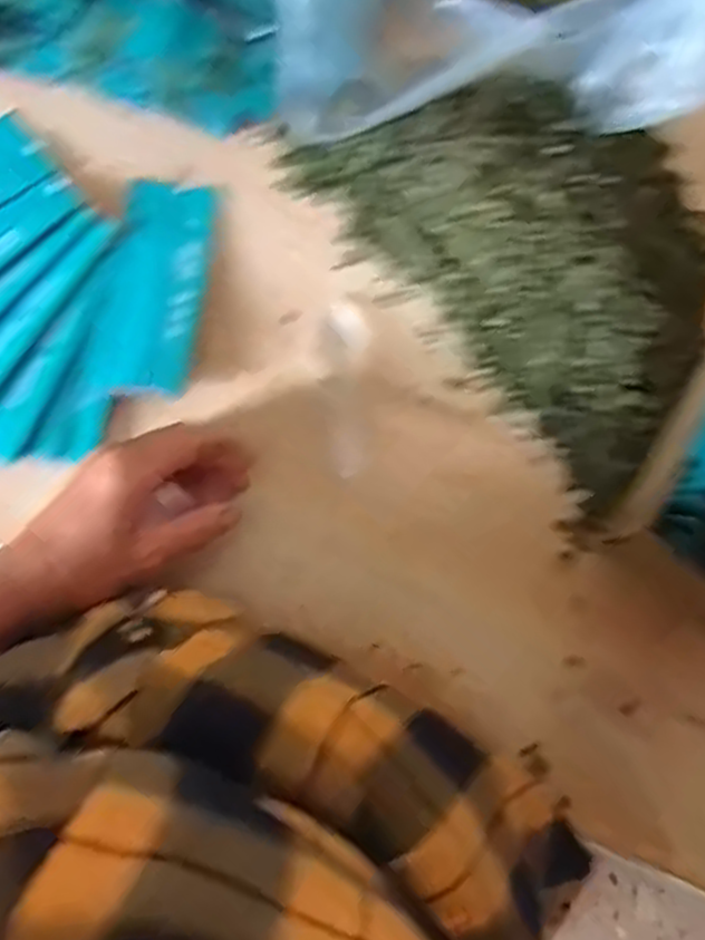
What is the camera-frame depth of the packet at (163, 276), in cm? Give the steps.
Opposite edges: (172, 185), (136, 396)
Real size across the view: about 12.4 cm
Size in pixels = sqrt((172 - 136)^2 + (396 - 185)^2) = 214 px
Focal length: about 870 px
Distance from the camera = focal length * real size / size in pixels = 870 * 12.4 / 214 = 50.4 cm
